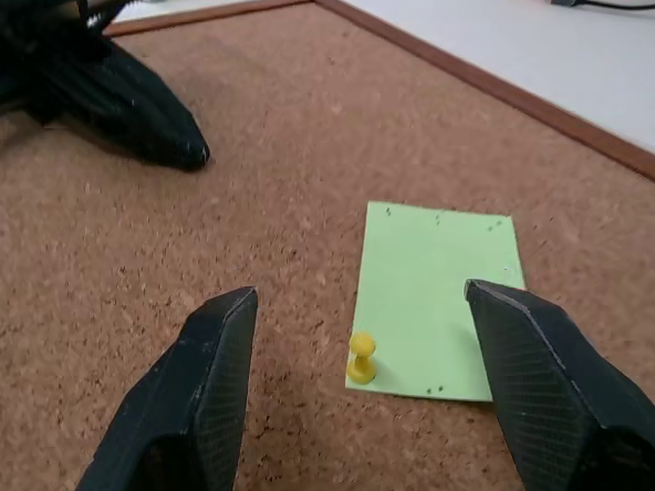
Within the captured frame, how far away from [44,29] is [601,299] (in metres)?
0.218

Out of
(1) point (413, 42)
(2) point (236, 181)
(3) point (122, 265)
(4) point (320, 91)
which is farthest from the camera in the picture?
(1) point (413, 42)

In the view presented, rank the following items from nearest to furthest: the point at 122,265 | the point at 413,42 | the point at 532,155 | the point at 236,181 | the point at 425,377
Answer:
the point at 425,377 → the point at 122,265 → the point at 236,181 → the point at 532,155 → the point at 413,42

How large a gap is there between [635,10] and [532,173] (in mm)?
298

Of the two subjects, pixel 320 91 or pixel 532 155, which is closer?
pixel 532 155

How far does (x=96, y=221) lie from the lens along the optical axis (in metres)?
0.149

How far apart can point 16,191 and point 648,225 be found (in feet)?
0.776

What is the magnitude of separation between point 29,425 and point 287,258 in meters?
0.080

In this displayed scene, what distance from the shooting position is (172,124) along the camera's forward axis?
6.45 inches

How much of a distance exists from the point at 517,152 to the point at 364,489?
0.158 m

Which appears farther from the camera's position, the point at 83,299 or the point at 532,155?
the point at 532,155

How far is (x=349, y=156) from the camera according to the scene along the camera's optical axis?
184 millimetres

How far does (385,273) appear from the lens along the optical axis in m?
0.138

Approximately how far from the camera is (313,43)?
0.267 m

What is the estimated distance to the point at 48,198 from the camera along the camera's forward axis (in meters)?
0.156

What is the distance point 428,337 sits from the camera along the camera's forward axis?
12.2cm

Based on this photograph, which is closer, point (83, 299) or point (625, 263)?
point (83, 299)

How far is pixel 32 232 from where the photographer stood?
144 mm

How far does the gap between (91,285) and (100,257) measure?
12 mm

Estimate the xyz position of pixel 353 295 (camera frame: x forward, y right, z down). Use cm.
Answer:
(13.2, 0.8, 1.5)

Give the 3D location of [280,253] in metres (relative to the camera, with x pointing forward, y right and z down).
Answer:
(0.143, -0.015, 0.003)

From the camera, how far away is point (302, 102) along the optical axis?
21.5 cm

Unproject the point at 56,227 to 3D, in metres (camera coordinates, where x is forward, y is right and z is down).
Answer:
(0.146, -0.092, -0.006)
